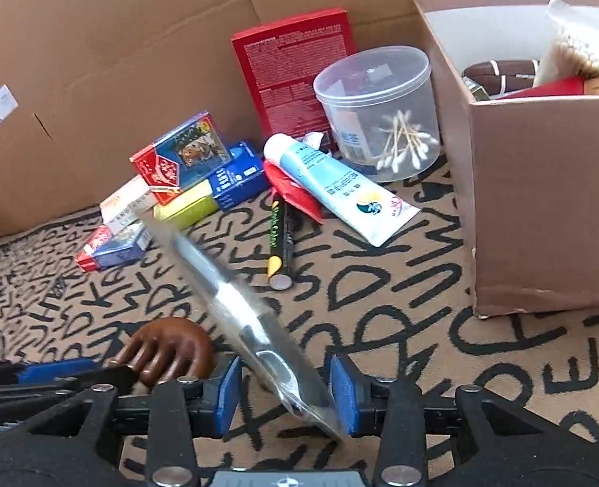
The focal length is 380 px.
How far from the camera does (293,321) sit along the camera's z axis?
23.3 centimetres

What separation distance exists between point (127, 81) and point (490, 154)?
41.9 cm

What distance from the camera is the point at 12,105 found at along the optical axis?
43.1 centimetres

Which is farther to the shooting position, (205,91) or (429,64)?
(205,91)

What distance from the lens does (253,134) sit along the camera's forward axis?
435mm

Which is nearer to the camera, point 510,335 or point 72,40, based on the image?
point 510,335

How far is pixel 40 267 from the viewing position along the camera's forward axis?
0.457 meters

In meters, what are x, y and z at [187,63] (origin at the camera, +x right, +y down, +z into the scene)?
(-0.120, -0.200, 0.385)

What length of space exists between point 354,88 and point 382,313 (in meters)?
0.198

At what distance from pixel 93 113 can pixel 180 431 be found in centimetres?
48.6

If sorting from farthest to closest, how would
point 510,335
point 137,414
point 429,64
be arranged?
point 429,64 → point 510,335 → point 137,414

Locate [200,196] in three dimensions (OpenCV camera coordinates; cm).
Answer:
(-9.6, -4.6, 37.2)

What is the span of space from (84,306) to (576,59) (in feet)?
1.470

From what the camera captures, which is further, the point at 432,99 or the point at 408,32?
the point at 408,32

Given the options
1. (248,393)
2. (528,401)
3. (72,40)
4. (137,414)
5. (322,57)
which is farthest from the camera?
(72,40)

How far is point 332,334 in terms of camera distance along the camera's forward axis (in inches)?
8.45

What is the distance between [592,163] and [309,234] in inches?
8.17

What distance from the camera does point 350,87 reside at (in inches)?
12.34

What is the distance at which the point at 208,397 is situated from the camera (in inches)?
3.57

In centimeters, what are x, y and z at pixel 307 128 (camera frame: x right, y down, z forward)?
(0.8, -11.1, 36.6)

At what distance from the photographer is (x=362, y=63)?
0.312 metres

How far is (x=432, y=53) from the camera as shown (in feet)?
0.715

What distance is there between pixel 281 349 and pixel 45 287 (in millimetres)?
412
